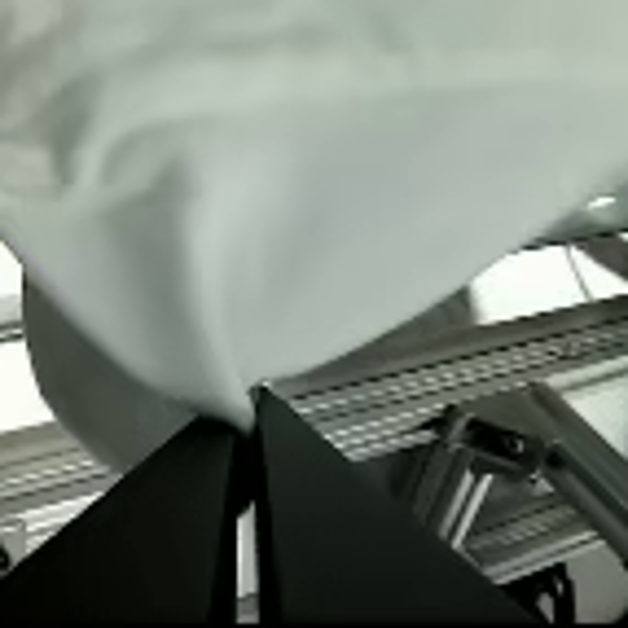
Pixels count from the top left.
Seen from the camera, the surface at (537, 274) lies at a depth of 39.4 cm.
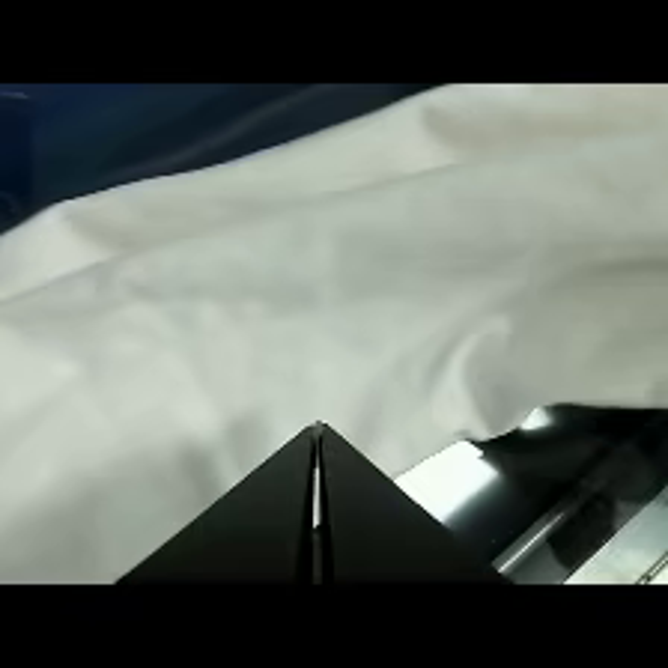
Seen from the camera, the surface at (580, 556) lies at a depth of 33.1 cm.
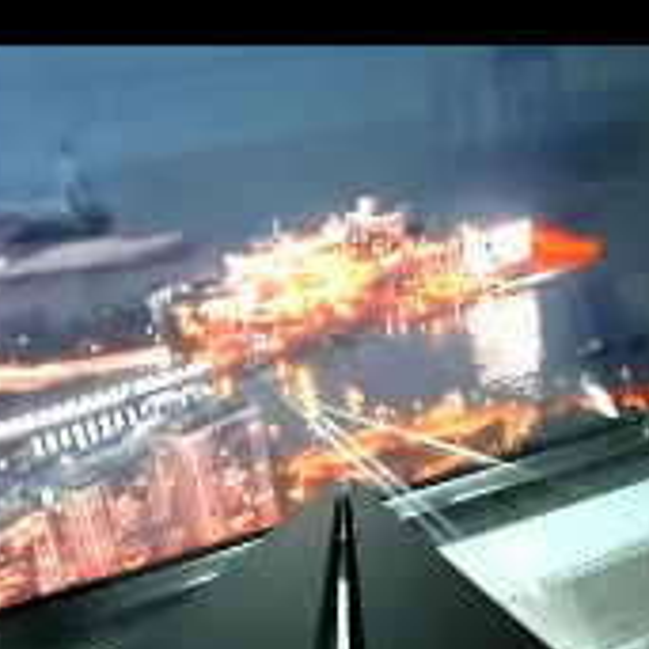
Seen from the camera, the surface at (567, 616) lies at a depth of 47.4 cm.
